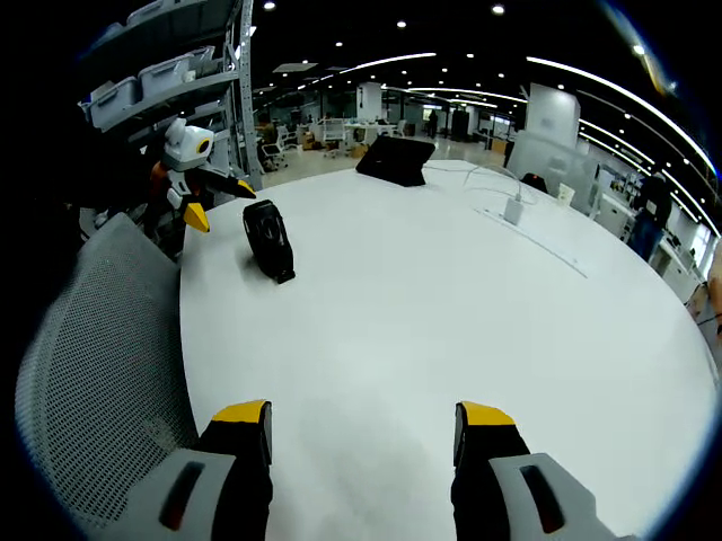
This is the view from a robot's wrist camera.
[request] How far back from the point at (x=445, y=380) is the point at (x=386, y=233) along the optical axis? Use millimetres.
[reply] 190 mm
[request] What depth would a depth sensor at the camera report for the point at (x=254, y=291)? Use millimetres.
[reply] 276 mm
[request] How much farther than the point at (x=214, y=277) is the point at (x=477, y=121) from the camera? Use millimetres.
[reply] 4080 mm
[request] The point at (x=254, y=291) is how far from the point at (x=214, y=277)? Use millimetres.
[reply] 85 mm
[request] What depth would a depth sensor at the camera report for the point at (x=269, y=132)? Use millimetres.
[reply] 3887 mm
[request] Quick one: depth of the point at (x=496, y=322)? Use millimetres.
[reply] 224 mm
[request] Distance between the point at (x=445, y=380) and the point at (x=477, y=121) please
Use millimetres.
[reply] 6540 mm
